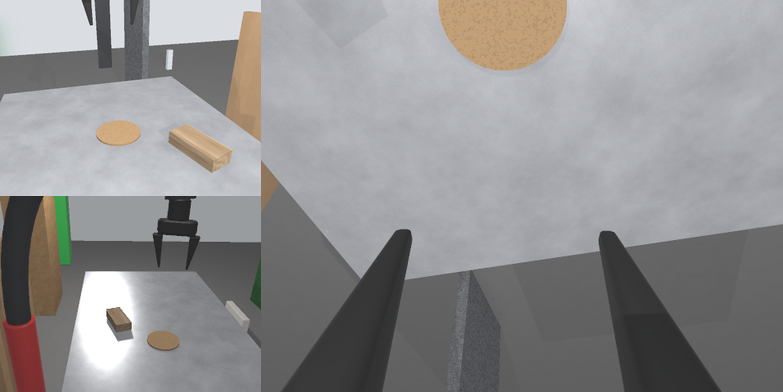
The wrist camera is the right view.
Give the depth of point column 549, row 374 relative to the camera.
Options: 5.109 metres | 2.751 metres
2.751 metres
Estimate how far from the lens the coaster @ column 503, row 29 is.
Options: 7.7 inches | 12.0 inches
12.0 inches
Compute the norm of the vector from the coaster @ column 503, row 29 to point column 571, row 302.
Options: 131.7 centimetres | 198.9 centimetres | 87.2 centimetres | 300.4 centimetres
198.9 centimetres
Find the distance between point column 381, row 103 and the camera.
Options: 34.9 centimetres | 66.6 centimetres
34.9 centimetres
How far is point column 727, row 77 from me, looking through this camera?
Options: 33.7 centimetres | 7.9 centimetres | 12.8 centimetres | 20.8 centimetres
33.7 centimetres
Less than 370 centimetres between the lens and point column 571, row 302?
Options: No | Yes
Yes
